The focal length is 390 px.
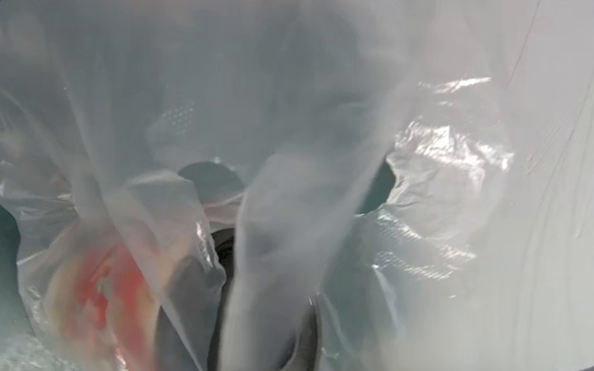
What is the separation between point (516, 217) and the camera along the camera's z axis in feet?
2.32

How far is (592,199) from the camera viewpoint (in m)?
0.66

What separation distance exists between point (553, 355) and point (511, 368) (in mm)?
65

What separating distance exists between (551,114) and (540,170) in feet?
0.26

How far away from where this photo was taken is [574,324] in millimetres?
671

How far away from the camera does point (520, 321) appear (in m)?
0.71

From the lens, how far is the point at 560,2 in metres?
0.67

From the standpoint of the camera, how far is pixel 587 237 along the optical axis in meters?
0.66

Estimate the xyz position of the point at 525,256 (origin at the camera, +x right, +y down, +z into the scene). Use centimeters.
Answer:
(34.8, 10.5, 70.1)

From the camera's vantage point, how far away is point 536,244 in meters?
0.69

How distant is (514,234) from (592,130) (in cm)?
17.3

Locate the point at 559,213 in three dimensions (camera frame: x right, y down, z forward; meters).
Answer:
(0.381, 0.040, 0.676)

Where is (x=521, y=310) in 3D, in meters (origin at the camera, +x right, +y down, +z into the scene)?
(0.345, 0.187, 0.708)

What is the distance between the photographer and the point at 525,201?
2.296ft

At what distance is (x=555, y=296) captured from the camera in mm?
682

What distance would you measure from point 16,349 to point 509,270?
0.71 metres
